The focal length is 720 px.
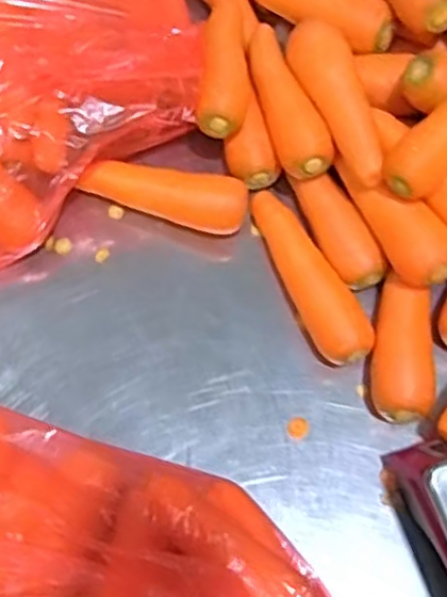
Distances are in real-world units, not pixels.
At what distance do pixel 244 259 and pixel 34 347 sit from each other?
8.35 inches

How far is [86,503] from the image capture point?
50.2 centimetres

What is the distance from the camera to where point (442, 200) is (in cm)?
60.5

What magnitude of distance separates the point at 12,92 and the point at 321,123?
0.894ft

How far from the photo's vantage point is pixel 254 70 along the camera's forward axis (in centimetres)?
70.2

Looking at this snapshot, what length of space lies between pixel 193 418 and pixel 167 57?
315 millimetres

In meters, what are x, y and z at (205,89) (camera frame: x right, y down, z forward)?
(-0.016, -0.193, 0.662)

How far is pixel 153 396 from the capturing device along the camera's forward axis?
630 mm

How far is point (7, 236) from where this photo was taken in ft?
2.109

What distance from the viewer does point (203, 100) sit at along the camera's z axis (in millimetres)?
655

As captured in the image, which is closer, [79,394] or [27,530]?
[27,530]

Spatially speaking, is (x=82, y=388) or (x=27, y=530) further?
(x=82, y=388)

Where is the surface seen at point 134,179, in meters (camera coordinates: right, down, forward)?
(-0.086, -0.115, 0.689)

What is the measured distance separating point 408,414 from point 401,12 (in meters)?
0.383

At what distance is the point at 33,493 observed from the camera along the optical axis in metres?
0.502

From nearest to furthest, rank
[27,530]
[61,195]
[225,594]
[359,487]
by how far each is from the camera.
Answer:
[225,594] → [27,530] → [359,487] → [61,195]

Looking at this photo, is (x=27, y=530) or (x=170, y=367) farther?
(x=170, y=367)

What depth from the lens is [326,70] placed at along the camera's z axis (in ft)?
2.146

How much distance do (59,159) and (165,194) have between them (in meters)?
0.106

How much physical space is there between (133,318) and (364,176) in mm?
241

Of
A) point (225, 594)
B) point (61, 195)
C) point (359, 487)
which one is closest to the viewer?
point (225, 594)

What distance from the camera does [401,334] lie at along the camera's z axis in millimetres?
614

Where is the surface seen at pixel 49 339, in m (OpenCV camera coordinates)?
(-0.158, 0.037, 0.647)
